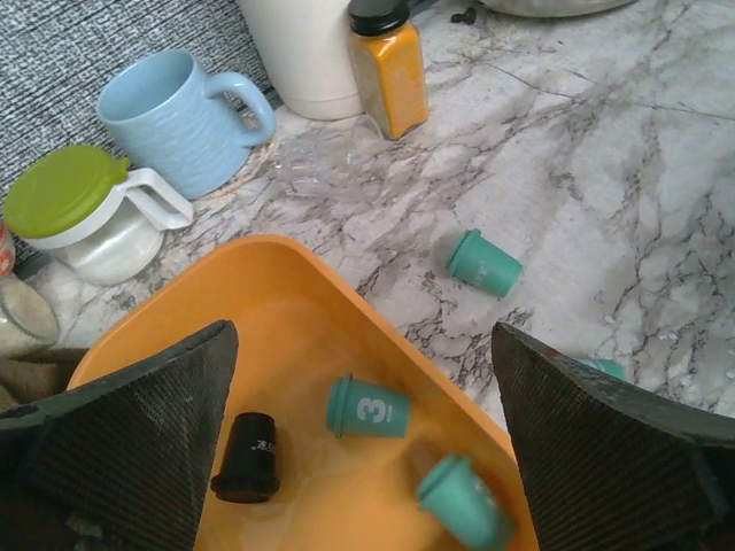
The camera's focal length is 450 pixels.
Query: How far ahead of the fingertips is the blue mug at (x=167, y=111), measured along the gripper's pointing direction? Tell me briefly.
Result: 8.8 inches in the pointing direction.
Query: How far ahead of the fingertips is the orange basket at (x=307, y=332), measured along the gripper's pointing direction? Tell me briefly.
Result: 3.3 inches in the pointing direction.
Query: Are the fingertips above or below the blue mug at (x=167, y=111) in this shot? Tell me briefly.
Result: In the shot, the fingertips are below the blue mug at (x=167, y=111).
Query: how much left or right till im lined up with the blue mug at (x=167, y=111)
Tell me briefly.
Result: Roughly 5.6 inches left.
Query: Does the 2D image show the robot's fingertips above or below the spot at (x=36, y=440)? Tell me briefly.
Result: In the 2D image, the robot's fingertips are above the spot at (x=36, y=440).
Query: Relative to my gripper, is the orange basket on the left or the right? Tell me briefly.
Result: Confirmed: left.
